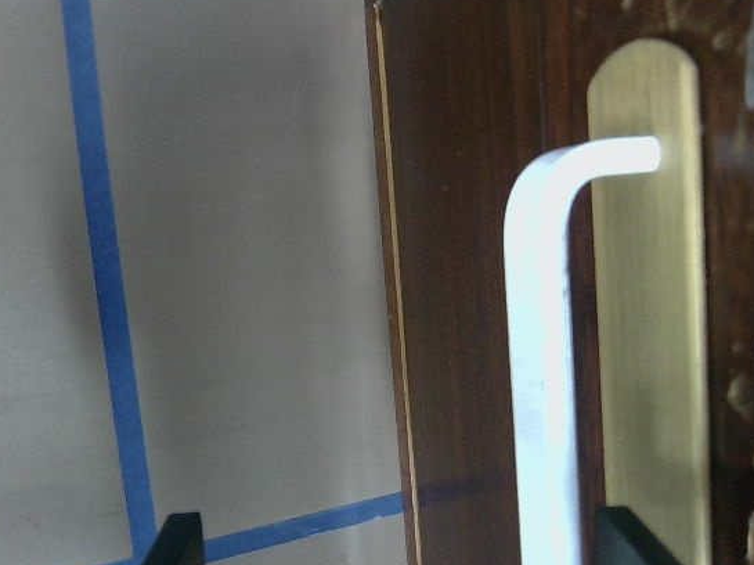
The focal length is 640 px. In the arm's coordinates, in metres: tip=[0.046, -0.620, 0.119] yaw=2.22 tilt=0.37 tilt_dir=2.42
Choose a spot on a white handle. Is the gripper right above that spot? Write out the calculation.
White handle: pixel (543, 374)
Going straight down, the gripper lands at: (272, 417)
Error right in the image ≈ 0.016 m
Error up in the image ≈ 0.042 m
Image right, in the arm's axes = (cos(yaw), sin(yaw)) = (cos(2.22), sin(2.22)) = (-0.605, 0.797)
Image up, in the arm's axes = (-sin(yaw), cos(yaw)) = (-0.797, -0.605)
Move = error right · image right + error up · image up = 0.016 · (-0.605, 0.797) + 0.042 · (-0.797, -0.605) = (-0.043, -0.013) m
New position = tip + move = (0.046, -0.620) + (-0.043, -0.013) = (0.003, -0.633) m
Length of the move = √((-0.043)² + (-0.013)²) = 0.045 m
Lined up (within 0.02 m)? 0.045 ≥ 0.02, so no
